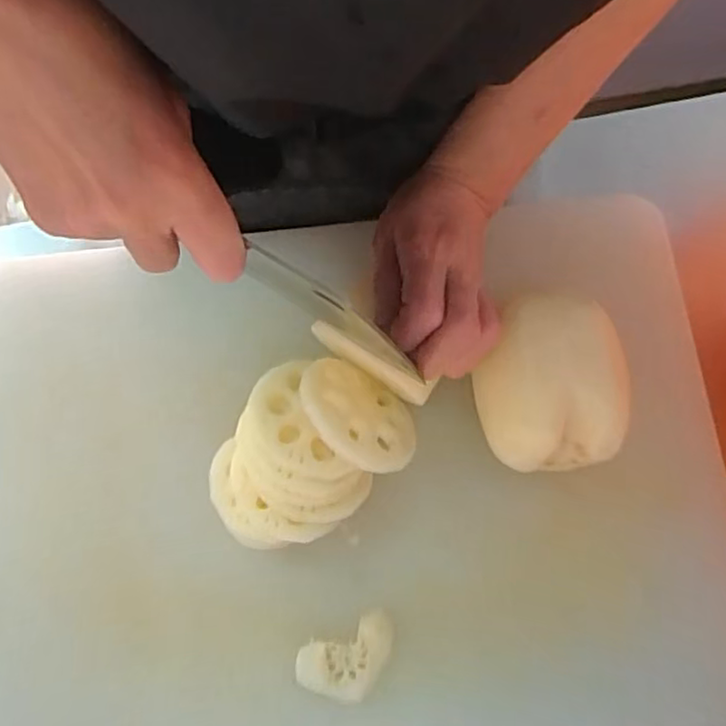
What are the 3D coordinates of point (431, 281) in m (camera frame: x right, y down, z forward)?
(0.033, -0.039, 0.310)

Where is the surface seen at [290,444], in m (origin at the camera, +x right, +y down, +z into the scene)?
(-0.040, 0.045, 0.355)

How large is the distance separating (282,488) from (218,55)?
225 millimetres

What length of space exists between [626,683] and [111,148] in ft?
1.192

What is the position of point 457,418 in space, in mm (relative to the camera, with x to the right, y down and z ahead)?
(58, 34, 395)

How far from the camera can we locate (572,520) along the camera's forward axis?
387mm

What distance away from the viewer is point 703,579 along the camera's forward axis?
368 mm

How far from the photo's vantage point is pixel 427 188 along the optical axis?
34.8cm

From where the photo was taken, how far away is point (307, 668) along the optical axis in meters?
0.356

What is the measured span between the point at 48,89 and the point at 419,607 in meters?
0.306

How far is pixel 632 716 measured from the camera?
35.0 cm

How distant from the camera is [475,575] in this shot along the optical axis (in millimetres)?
375

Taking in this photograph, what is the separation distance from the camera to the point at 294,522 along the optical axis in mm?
352

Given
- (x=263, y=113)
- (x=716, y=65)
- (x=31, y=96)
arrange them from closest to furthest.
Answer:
(x=31, y=96) < (x=263, y=113) < (x=716, y=65)

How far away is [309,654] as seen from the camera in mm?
358

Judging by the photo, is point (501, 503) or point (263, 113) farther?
point (501, 503)

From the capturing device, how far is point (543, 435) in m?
0.326

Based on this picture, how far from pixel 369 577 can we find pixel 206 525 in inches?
3.91

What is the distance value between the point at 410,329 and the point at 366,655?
0.608ft

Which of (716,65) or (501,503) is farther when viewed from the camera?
(716,65)

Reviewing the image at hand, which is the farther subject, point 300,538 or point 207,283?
point 207,283

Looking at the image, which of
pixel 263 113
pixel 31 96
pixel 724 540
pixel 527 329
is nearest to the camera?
pixel 31 96

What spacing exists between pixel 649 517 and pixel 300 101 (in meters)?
0.304
